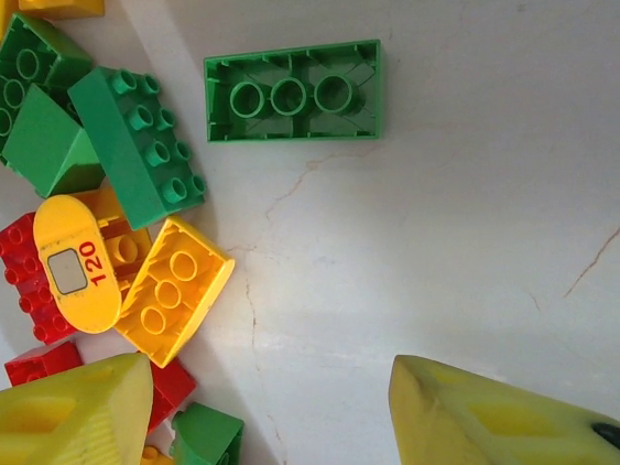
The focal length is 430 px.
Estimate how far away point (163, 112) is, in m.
0.187
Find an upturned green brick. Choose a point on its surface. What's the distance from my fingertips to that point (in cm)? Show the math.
Where the fingertips would meet: pixel (271, 375), depth ≈ 9.4 cm
Upturned green brick: pixel (293, 90), depth ≈ 15.7 cm
Ahead = object depth - fingertip depth = 15.7 - 9.4 = 6.3 cm
Right of the fingertips ≈ 0.9 cm
Down from the fingertips ≈ -8.1 cm
Total distance = sqrt(ahead^2 + right^2 + down^2) = sqrt(6.3^2 + 0.9^2 + (-8.1)^2) = 10.3 cm
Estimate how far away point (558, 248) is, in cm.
14.9
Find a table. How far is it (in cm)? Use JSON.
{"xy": [444, 242], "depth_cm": 16.2}
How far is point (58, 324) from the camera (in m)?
0.213
